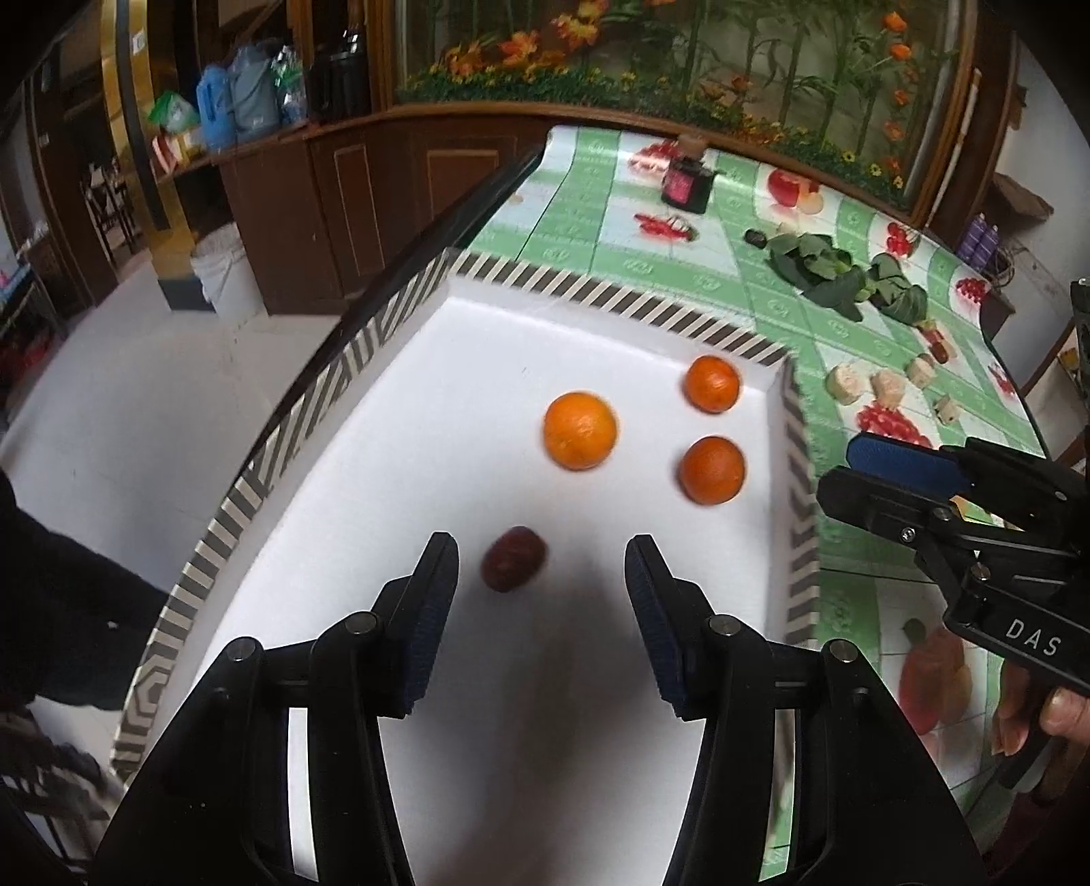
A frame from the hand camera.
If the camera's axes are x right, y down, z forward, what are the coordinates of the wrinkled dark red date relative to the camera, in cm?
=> (-1.0, 4.3, 15.3)
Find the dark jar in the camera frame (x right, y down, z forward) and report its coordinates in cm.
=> (16.5, -29.5, 38.4)
